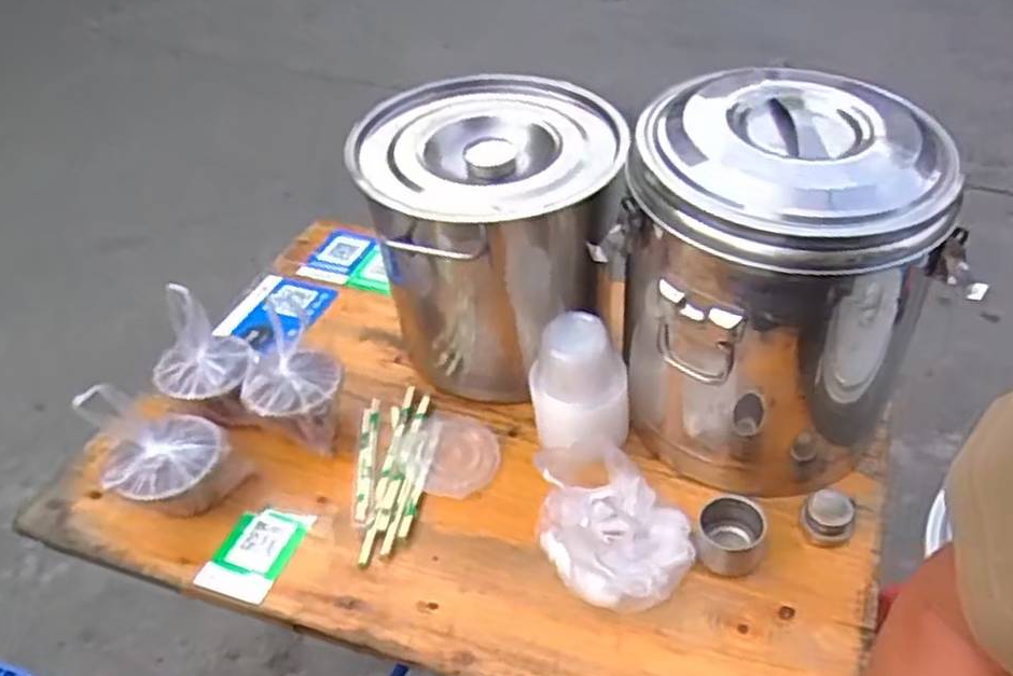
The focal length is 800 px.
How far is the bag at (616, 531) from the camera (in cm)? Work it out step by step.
Edges: (616, 450), (616, 611)
True size ≈ 17.0 cm
Apparent size = 611 - 450 = 161 px
Distance from the camera = focal length · true size / apparent size = 800 · 17.0 / 161 = 84.5 cm
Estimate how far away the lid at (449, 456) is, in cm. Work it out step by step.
Edges: (408, 459), (501, 459)
True size ≈ 11.2 cm
Apparent size = 501 - 408 = 93 px
Distance from the camera = focal length · true size / apparent size = 800 · 11.2 / 93 = 96.3 cm
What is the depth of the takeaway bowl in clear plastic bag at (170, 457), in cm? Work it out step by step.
Edges: (72, 408), (248, 469)
True size ≈ 20.3 cm
Apparent size = √((248 - 72)² + (469 - 408)²) = 186 px
Distance from the camera = focal length · true size / apparent size = 800 · 20.3 / 186 = 87.3 cm
